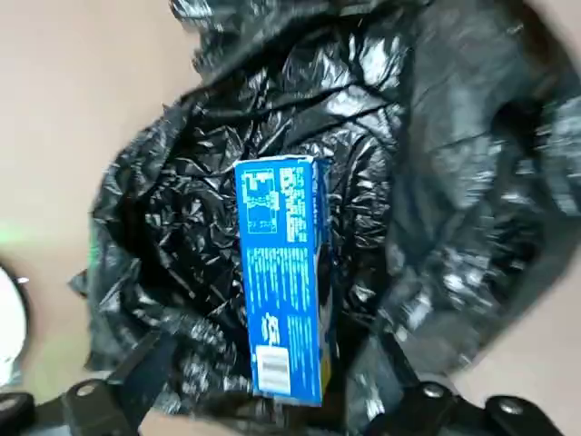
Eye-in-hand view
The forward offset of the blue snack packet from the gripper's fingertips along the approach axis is 9.1 centimeters.
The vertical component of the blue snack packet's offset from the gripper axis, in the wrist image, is 0.5 centimeters up.
